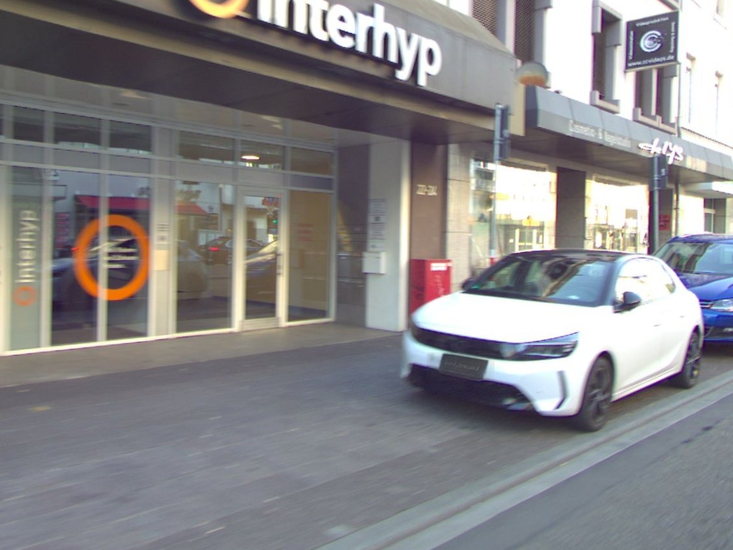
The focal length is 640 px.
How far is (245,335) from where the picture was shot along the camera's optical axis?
9.36 metres

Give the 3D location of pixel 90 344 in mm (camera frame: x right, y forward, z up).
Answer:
(-3499, 7787, -869)

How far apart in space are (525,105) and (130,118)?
5.83 m

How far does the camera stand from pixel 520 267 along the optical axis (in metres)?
7.76

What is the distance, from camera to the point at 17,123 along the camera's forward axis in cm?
798

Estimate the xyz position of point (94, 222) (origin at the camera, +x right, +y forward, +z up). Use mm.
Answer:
(-3514, 7872, 648)

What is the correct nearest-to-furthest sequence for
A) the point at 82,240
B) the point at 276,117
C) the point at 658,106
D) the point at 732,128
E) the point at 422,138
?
the point at 82,240 < the point at 276,117 < the point at 422,138 < the point at 658,106 < the point at 732,128

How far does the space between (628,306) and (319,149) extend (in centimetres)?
667

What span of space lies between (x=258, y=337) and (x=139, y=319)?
5.73 feet

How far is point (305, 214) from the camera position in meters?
12.9

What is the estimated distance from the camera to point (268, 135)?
33.0 ft

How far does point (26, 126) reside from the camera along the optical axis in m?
8.33

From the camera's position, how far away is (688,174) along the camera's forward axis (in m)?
18.8

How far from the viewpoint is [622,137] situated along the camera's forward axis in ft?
41.5

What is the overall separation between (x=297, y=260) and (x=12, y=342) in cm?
656

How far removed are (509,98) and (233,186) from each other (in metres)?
4.13

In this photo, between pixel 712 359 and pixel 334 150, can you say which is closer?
pixel 712 359

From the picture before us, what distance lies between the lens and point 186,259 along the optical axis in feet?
42.3

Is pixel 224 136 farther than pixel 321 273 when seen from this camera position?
No

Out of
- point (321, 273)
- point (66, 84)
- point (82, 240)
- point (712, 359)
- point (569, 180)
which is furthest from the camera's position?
point (569, 180)

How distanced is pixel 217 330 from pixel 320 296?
3.48 meters

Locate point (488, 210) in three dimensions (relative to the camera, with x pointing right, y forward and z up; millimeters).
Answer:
(2358, 13173, 1235)

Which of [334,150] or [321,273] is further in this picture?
[321,273]
